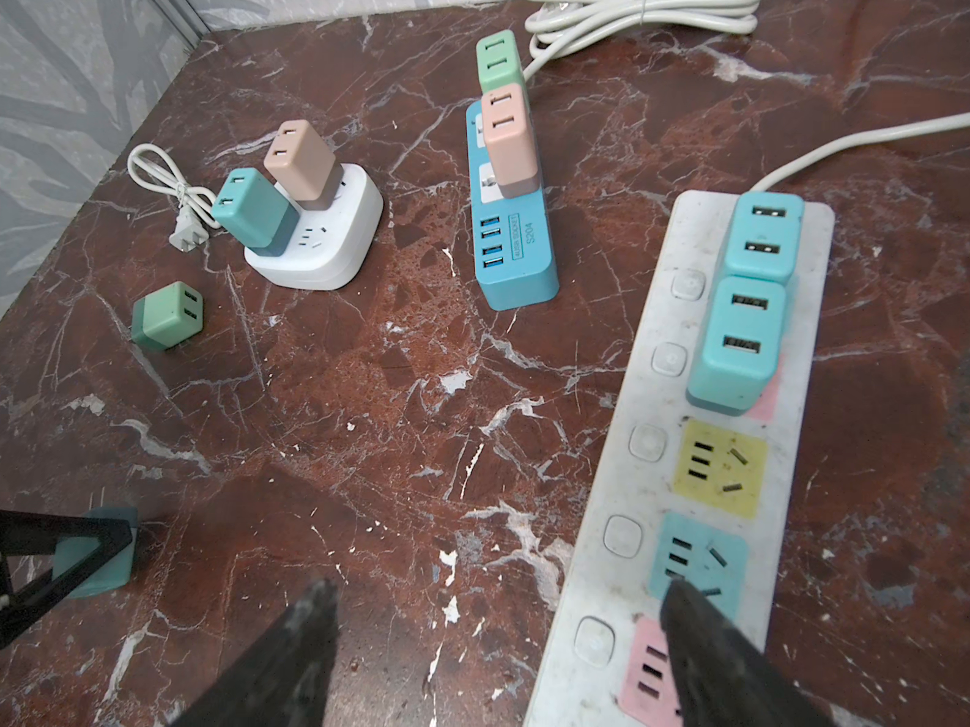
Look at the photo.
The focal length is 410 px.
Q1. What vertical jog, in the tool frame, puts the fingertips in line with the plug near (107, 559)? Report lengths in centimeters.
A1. The gripper's vertical error to the plug near (107, 559), expressed in its own frame, is 12.9 cm down.

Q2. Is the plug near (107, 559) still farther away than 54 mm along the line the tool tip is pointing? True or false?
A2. true

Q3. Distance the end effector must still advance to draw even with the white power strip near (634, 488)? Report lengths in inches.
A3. About 3.4 in, forward only.

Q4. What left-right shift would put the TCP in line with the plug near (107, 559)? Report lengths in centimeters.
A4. Best guess: 23.7 cm to the left.

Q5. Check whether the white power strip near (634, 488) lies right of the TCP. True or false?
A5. true

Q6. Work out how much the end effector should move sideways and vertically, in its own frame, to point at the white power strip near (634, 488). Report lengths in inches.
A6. It's 2.7 in to the right and 1.9 in down in the gripper's frame.

